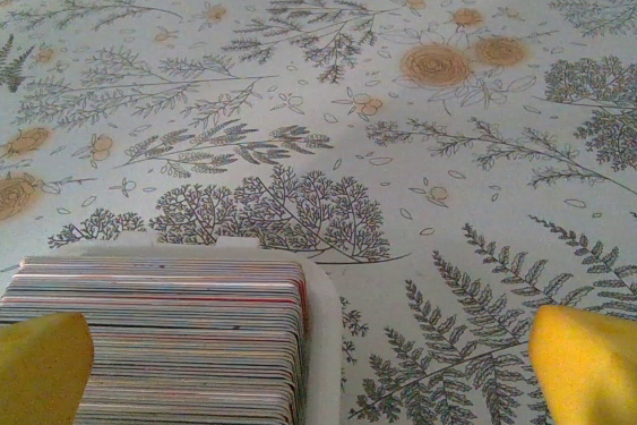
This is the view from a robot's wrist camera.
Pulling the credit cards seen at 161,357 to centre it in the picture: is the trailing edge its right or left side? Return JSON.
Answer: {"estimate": "left"}
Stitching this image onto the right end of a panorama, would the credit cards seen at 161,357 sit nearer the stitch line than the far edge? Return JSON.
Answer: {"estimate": "yes"}
